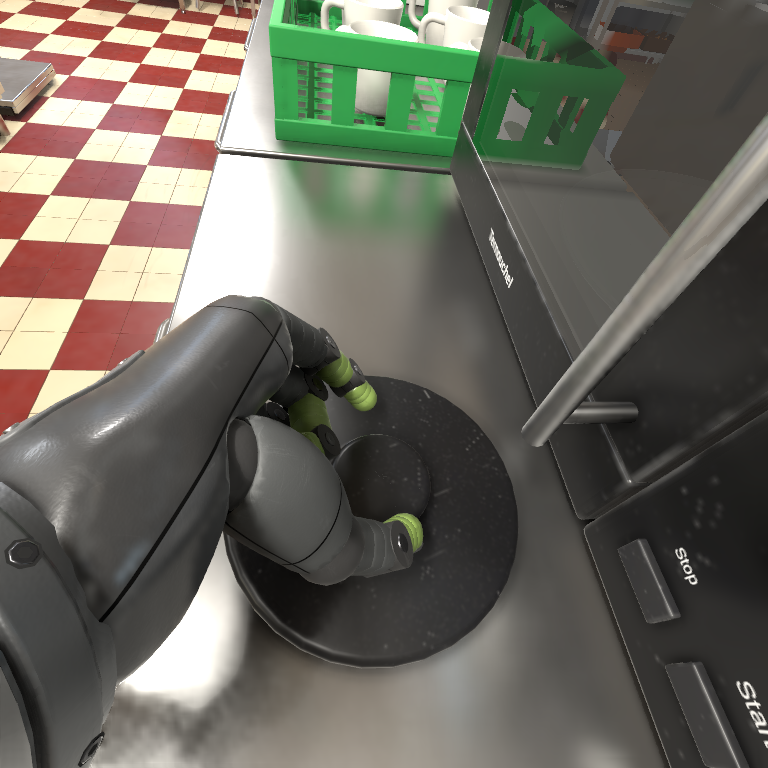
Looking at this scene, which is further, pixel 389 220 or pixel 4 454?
pixel 389 220

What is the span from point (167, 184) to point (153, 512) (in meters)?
2.30

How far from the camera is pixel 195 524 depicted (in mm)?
76

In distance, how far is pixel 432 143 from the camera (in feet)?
1.57

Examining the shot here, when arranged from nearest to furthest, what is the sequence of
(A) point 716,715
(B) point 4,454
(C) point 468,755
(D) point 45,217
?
(B) point 4,454
(A) point 716,715
(C) point 468,755
(D) point 45,217

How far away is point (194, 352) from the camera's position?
10.0 centimetres

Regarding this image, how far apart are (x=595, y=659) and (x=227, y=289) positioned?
0.32m

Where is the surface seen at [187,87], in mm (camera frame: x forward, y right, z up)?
(2570, -1200, 1810)

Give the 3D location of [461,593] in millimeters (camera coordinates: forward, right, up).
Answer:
(186, 34, -93)

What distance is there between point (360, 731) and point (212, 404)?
16.2cm

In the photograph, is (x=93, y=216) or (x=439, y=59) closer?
(x=439, y=59)

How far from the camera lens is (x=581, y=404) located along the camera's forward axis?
18.0 centimetres

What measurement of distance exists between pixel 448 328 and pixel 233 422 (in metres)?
0.24

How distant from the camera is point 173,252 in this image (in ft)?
5.46

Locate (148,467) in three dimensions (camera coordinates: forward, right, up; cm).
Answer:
(7.3, -4.1, -1.4)

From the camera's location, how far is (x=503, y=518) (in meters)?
0.21

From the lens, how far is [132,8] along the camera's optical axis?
3.27 metres

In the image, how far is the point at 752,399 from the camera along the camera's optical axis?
136 millimetres

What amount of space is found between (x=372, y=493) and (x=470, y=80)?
0.44 meters

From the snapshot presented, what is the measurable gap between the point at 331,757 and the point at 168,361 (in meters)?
0.17

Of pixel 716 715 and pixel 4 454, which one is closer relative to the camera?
pixel 4 454

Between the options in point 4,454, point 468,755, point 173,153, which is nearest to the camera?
point 4,454

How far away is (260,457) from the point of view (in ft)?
0.31
